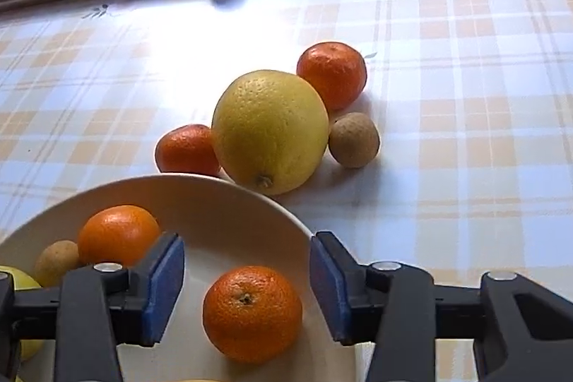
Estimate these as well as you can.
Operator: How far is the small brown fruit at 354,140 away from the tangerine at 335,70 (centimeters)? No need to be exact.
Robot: 5 cm
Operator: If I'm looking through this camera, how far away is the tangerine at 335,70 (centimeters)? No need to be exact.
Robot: 27 cm
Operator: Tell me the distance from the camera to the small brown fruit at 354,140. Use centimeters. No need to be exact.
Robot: 24 cm
